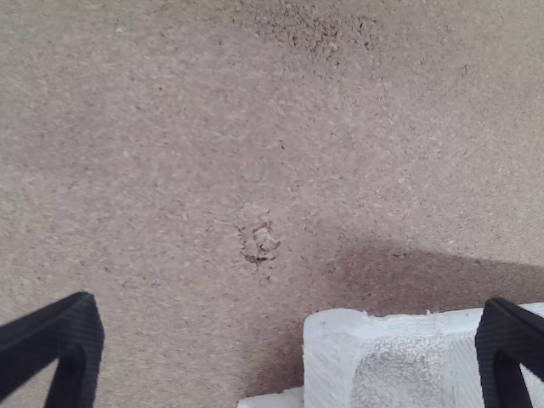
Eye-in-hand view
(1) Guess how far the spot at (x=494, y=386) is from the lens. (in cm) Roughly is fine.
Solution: 8 centimetres
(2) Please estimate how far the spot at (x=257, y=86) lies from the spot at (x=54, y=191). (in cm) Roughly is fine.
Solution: 7 centimetres
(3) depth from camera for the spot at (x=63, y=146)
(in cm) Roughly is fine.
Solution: 13 centimetres
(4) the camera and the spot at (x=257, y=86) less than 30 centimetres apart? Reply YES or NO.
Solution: YES
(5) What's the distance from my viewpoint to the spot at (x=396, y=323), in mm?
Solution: 161 millimetres
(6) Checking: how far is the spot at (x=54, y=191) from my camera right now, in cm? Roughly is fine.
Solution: 13 centimetres
